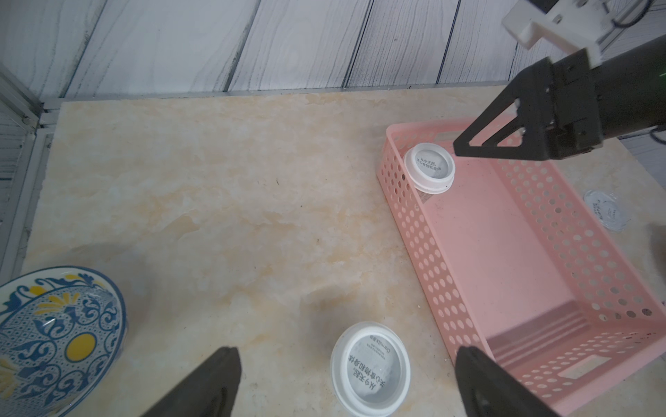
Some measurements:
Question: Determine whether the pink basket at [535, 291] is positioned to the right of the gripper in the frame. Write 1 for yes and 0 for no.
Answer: 1

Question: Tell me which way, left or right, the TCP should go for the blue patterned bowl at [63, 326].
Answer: left

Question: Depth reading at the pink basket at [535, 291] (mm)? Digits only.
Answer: 339

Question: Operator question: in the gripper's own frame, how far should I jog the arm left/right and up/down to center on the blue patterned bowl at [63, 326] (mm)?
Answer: 266 to the left, 99 down

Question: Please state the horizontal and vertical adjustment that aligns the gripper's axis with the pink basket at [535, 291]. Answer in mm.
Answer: 284 to the right, 153 down

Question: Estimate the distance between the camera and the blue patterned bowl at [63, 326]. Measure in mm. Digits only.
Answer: 224

